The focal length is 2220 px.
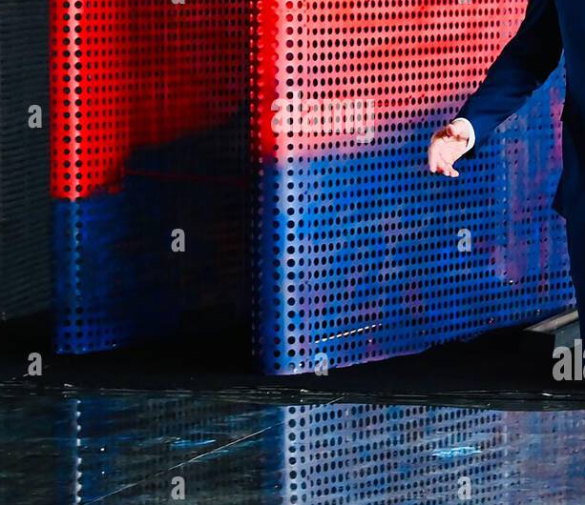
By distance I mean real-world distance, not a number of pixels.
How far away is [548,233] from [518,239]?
27cm

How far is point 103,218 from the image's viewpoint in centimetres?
990

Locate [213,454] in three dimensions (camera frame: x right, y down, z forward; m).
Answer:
(-0.28, 0.72, 7.97)

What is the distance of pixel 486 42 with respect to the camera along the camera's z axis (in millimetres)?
10161

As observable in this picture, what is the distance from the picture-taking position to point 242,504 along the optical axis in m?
7.26

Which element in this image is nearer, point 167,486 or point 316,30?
point 167,486

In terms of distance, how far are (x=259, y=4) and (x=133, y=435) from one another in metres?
1.97

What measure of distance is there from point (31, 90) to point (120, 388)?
2490 mm

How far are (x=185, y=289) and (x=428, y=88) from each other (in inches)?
60.8

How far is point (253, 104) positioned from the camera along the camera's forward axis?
921cm

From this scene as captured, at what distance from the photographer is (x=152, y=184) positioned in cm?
1015

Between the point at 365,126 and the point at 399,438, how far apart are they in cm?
180

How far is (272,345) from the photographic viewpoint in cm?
931

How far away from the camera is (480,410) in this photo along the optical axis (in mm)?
8640

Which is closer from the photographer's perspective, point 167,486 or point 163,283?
point 167,486

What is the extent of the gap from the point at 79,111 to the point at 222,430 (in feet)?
6.37

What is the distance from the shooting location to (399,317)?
385 inches

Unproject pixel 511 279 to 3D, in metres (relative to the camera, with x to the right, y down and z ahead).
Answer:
(1.03, 0.13, 10.44)

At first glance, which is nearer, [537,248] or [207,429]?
[207,429]

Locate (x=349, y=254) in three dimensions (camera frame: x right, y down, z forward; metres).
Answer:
(0.24, 0.01, 9.51)

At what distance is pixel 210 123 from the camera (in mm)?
10256
